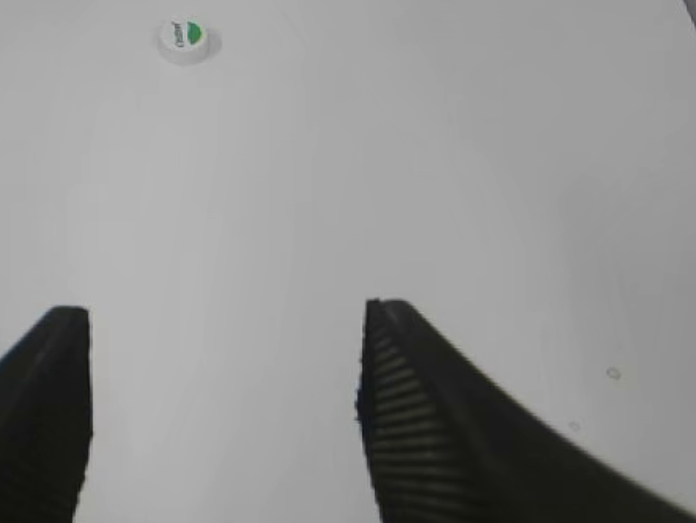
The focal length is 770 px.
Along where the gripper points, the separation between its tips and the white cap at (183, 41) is 39.7 cm.
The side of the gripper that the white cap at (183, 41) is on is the left.
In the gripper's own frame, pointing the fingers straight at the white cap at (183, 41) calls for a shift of 2.3 cm left and 4.1 cm down.
